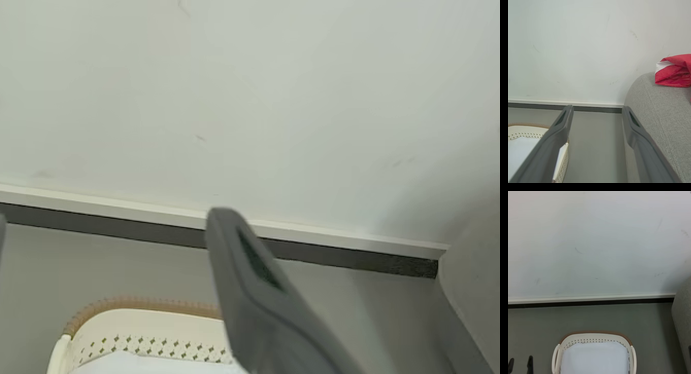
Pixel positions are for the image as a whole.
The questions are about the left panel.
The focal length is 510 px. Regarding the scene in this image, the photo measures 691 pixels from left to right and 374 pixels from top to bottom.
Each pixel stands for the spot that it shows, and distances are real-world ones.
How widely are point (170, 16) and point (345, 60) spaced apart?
22.5 centimetres

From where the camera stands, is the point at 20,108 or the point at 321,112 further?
the point at 321,112

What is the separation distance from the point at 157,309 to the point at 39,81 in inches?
12.49

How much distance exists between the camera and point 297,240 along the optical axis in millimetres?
832

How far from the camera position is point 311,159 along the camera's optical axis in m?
0.757

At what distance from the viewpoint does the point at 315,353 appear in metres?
0.077

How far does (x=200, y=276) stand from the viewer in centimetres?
76.7

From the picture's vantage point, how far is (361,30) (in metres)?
0.653

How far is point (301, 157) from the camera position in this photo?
751 millimetres

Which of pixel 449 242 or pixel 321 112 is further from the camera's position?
pixel 449 242

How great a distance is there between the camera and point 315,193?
0.798 metres

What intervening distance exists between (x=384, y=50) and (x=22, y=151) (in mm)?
475

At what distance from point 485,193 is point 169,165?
47.3 cm

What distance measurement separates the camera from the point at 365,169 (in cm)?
78.9

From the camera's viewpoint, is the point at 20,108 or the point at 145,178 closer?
the point at 20,108

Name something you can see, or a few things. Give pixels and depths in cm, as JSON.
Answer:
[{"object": "basket", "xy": [113, 328], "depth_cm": 49.4}]

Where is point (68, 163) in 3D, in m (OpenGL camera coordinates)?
(-0.246, 0.034, -0.668)

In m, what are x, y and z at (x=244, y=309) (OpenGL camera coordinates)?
(-0.001, -0.020, -0.087)
